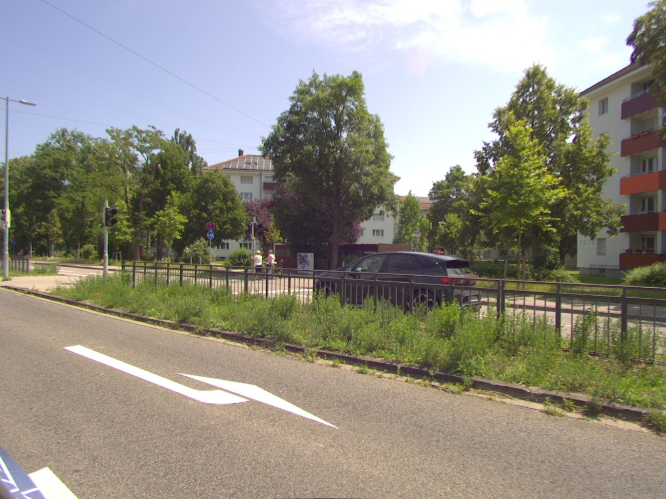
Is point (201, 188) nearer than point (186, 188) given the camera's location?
Yes

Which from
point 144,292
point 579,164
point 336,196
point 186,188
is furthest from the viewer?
point 186,188

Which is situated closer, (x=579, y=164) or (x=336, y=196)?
(x=579, y=164)

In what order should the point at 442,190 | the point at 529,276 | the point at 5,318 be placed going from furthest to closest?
the point at 442,190 → the point at 5,318 → the point at 529,276

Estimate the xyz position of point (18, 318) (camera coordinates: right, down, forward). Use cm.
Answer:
(-602, 128, 782)

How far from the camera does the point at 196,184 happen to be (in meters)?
45.5

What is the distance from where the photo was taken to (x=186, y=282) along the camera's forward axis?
1011 cm

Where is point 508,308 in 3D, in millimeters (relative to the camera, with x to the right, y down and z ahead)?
(2454, 806, 5859)

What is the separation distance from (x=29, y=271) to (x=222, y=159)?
51.8 metres

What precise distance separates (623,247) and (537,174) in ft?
62.9

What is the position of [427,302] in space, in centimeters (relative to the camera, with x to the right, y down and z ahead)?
(168, 91, 741)

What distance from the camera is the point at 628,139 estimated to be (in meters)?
29.8

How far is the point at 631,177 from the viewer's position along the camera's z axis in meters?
29.4

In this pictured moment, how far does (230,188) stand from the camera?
43718 mm

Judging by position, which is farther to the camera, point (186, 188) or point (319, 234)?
point (186, 188)

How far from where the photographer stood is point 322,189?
27926 mm

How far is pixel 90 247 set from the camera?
54.2 meters

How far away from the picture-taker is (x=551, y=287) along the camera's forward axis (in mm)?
5463

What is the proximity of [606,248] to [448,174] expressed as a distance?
48.1 m

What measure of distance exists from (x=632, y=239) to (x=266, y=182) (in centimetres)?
4911

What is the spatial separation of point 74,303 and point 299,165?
18577mm

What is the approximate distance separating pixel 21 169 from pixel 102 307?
223ft

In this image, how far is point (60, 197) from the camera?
57.0 meters
